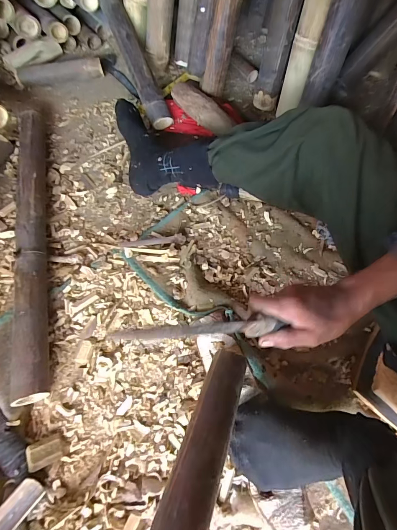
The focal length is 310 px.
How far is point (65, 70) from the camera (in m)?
0.868
